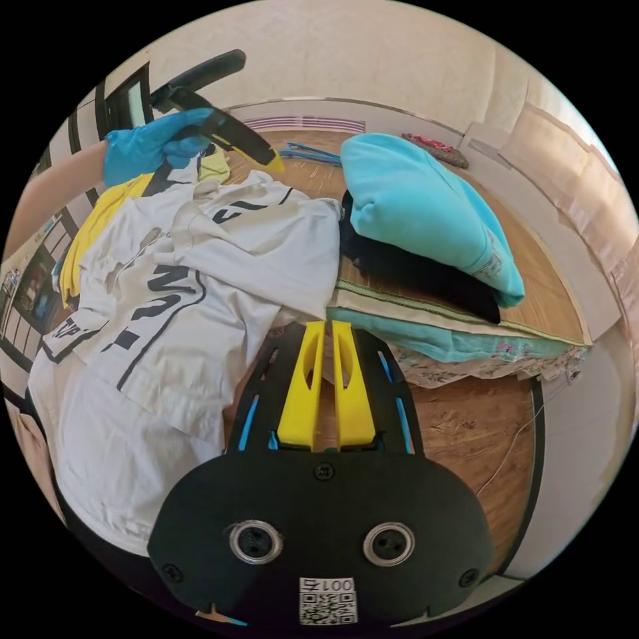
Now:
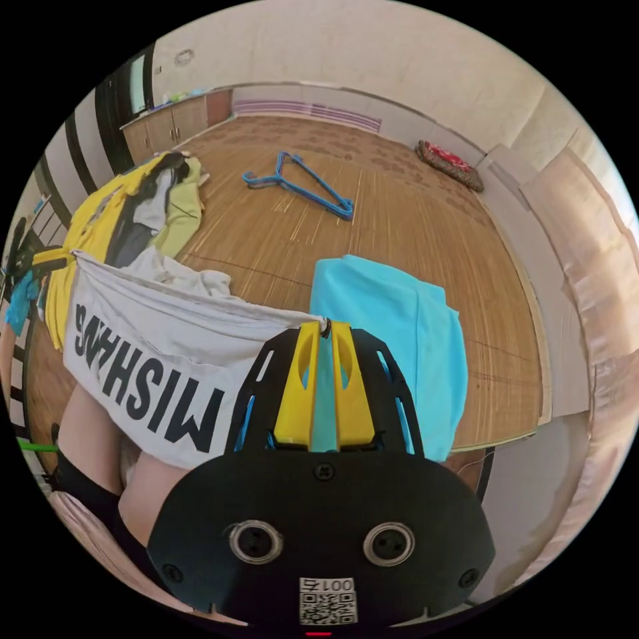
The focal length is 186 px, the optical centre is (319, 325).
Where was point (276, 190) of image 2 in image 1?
[290, 160]
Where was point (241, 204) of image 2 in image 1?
[263, 167]
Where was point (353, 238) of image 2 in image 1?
hidden
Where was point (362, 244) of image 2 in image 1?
hidden
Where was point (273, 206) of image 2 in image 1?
[291, 166]
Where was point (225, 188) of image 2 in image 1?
[246, 163]
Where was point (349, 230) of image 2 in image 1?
hidden
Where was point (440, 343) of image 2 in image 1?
[456, 184]
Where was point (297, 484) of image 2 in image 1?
on the gripper
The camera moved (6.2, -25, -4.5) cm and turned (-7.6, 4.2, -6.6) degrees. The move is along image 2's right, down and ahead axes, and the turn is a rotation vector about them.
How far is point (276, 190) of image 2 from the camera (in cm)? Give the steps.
Match in image 1: (290, 160)
Lens distortion: too large to triangulate
Depth ≈ 45.5 cm
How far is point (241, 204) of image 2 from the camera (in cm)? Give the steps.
Match in image 1: (263, 167)
Lens distortion: too large to triangulate
Depth ≈ 41.2 cm
